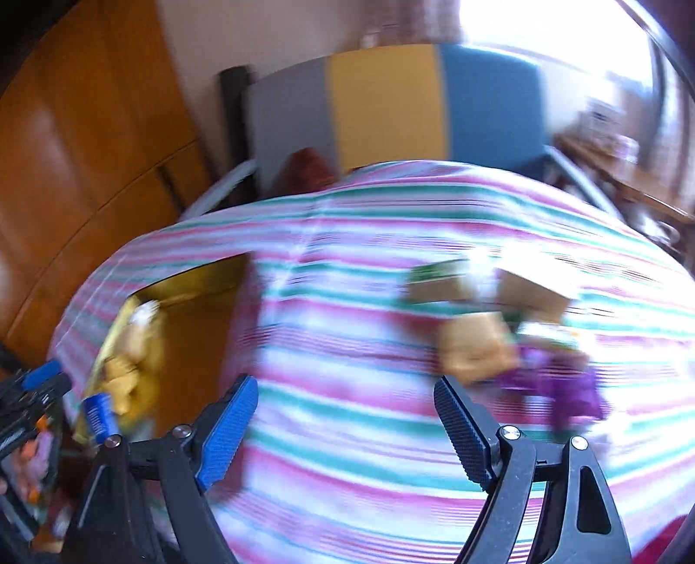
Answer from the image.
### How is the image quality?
Blurry, with a bright, overexposed window

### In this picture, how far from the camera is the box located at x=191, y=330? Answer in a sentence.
The depth at the box located at x=191, y=330 is 0.33 metres.

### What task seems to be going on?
Items on a striped cloth seem to be getting sorted into an open box.

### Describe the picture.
Black grippers with blue pads reach over a striped cloth holding an open box and a cluster of small items, with a grey, yellow and blue chair behind.

